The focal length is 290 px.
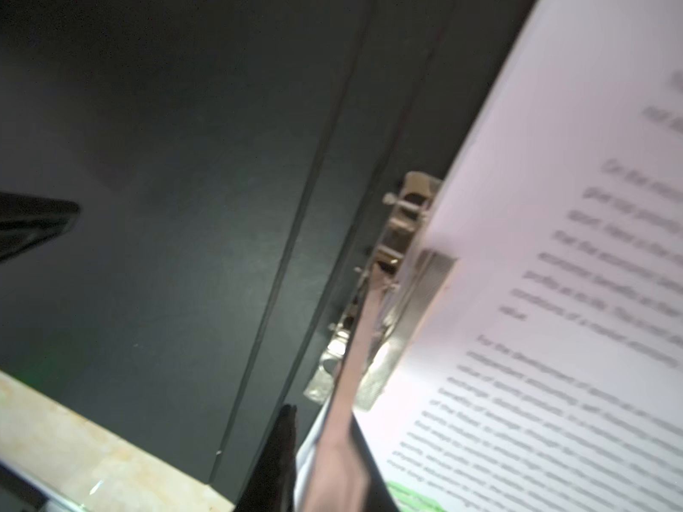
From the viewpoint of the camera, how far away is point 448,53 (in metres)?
0.080

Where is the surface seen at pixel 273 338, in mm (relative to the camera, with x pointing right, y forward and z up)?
(-30, 123, -34)

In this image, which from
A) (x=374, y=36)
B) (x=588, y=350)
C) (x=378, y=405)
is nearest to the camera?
(x=374, y=36)

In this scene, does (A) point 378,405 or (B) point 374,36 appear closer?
(B) point 374,36

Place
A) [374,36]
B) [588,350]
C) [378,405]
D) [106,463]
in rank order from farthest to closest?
[106,463]
[378,405]
[588,350]
[374,36]

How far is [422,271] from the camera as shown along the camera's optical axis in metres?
0.100

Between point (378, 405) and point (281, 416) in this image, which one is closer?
point (281, 416)

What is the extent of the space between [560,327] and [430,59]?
88 mm

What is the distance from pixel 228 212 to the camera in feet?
0.345

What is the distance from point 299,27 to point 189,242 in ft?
0.267

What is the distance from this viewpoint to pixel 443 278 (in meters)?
0.100

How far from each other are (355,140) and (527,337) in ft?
0.274

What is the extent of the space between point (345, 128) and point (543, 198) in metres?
0.060

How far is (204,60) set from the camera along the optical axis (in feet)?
0.289

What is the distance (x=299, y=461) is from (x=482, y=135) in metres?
0.151

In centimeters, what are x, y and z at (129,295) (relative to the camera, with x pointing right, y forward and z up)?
(-10.1, 12.7, -1.8)

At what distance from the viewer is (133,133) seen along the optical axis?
0.099 m

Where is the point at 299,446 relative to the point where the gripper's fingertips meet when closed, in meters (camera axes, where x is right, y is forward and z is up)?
(-0.011, 0.047, -0.038)

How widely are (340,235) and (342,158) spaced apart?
2.4 centimetres

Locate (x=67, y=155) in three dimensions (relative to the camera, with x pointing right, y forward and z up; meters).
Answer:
(-0.112, 0.106, 0.038)

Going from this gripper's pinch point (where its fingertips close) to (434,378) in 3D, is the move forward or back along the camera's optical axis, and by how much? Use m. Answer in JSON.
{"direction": "forward", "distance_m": 0.020}

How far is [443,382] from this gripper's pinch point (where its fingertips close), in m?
0.053

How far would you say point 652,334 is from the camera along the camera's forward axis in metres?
0.098

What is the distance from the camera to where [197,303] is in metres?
0.122

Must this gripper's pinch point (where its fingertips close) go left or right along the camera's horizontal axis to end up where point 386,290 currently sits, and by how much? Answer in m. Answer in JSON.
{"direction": "right", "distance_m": 0.026}

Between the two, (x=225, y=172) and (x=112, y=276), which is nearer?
(x=225, y=172)

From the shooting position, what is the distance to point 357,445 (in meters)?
0.074
